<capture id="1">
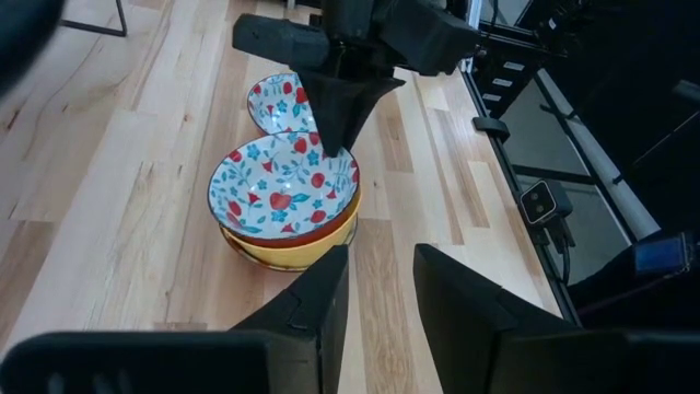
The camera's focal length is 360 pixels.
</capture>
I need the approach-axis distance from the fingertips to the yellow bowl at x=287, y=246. Close to 121 millimeters.
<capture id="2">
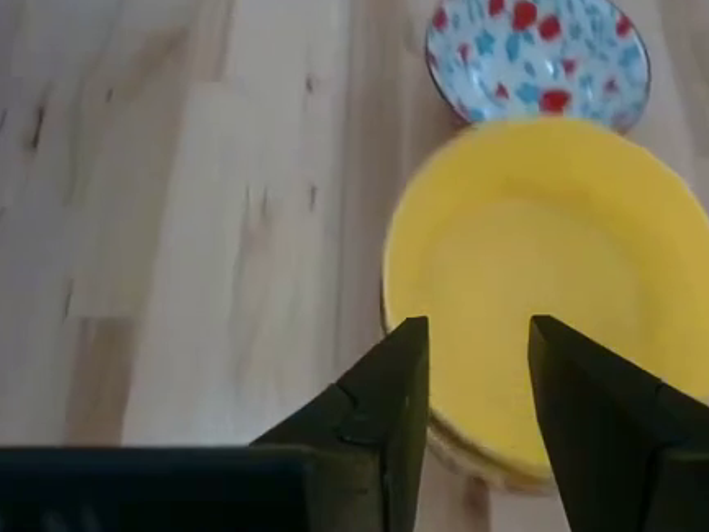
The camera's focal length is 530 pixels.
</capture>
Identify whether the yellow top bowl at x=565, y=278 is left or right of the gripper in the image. Right.
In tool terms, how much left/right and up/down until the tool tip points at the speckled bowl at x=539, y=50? Adjust 53 millimeters to the right and 61 millimeters up.
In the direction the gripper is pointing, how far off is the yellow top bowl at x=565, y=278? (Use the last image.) Something like 95 millimeters.
